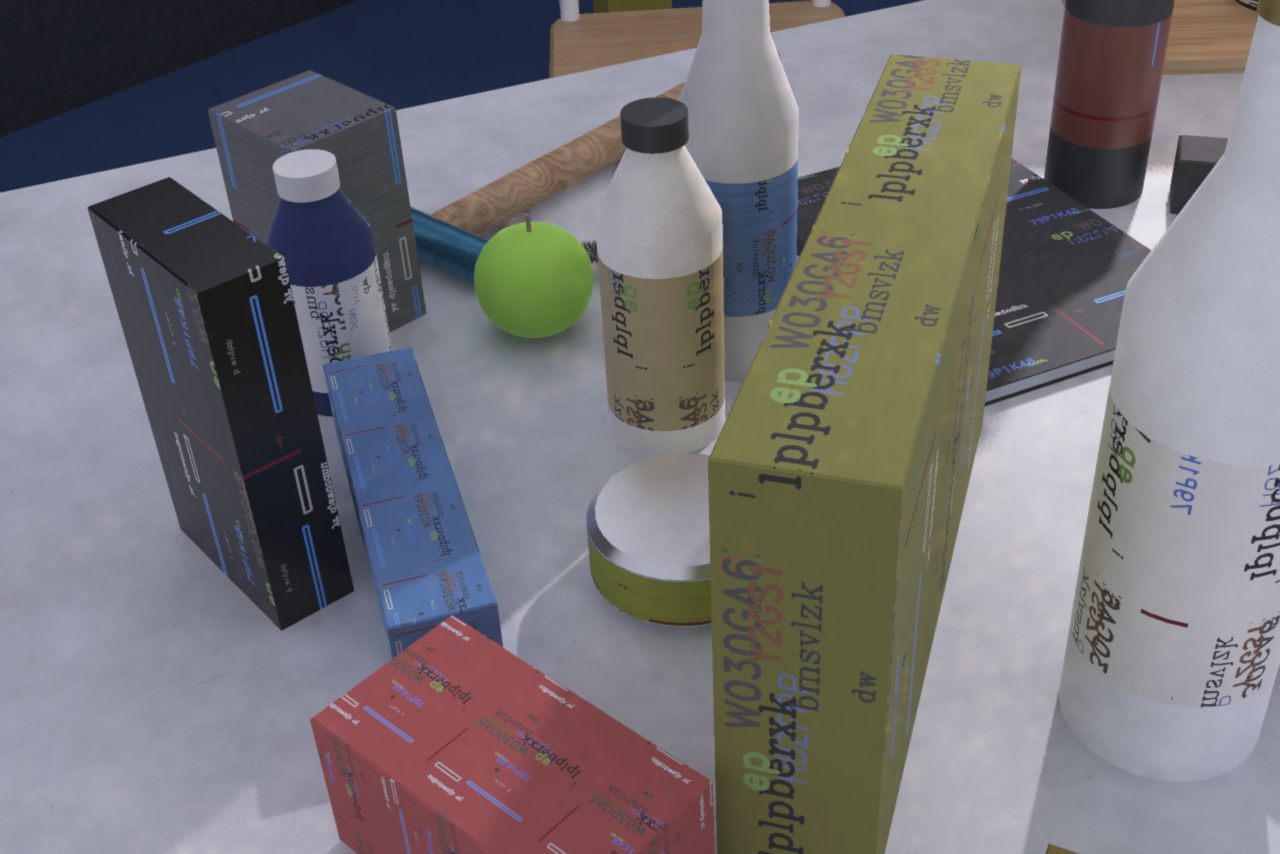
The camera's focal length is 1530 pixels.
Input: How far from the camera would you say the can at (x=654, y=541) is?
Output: 646 mm.
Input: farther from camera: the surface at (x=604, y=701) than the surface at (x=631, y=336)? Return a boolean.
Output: False
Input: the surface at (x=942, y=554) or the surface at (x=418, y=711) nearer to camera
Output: The surface at (x=418, y=711).
